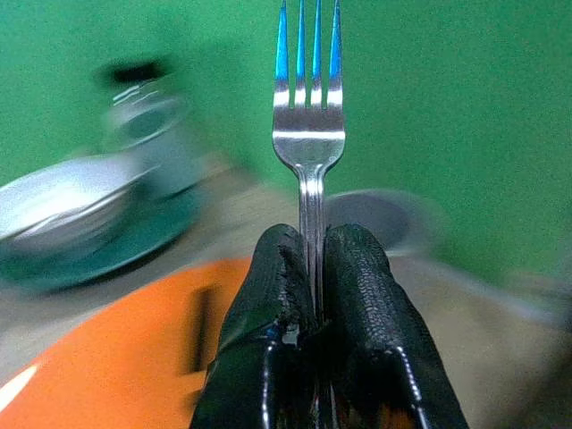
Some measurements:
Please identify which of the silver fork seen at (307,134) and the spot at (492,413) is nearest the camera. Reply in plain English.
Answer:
Of the silver fork seen at (307,134) and the spot at (492,413), the shallower in depth is the silver fork seen at (307,134).
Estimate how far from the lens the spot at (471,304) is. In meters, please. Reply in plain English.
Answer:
The spot at (471,304) lies at roughly 0.267 meters from the camera.
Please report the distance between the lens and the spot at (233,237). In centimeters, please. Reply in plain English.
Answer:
In this image, the depth of the spot at (233,237) is roughly 37.6 centimeters.
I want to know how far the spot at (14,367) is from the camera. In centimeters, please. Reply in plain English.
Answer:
Measured from the camera, the spot at (14,367) is 26.9 centimeters away.
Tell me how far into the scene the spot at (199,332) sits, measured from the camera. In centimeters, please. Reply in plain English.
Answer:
The camera sees the spot at (199,332) at a depth of 26.2 centimeters.
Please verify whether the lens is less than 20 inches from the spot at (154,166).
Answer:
Yes
